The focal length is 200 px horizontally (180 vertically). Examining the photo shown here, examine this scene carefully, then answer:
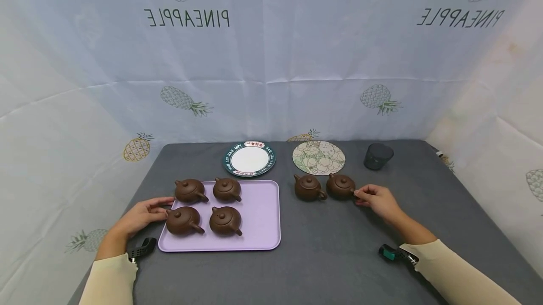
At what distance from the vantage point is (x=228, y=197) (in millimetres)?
547

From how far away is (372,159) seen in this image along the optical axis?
613 mm

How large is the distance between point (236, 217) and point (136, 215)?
243 mm

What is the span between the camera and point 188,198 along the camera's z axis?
0.546 meters

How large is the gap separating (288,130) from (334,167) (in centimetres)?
21.9

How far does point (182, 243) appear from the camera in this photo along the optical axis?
0.485 m

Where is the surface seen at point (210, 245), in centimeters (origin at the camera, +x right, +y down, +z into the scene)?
(-15.1, 25.6, 48.0)

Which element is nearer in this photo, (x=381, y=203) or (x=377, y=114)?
(x=381, y=203)

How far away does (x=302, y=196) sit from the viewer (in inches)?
21.94

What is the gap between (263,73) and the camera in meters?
0.529

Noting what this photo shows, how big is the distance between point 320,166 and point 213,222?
15.06 inches

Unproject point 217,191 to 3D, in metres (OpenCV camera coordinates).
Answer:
(-0.156, 0.125, 0.554)

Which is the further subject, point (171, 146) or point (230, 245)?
point (171, 146)

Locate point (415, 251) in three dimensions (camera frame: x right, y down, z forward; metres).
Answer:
(0.294, 0.227, 0.400)

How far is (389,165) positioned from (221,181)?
1.802ft

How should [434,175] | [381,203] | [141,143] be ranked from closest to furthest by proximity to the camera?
[381,203], [434,175], [141,143]

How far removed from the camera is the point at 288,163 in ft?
2.201

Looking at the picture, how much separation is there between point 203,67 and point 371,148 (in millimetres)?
557

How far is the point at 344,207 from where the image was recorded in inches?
21.66

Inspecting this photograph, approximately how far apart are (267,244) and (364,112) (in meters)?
0.551

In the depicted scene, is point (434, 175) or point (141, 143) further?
point (141, 143)

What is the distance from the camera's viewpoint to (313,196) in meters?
0.551

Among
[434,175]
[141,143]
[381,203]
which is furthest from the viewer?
[141,143]
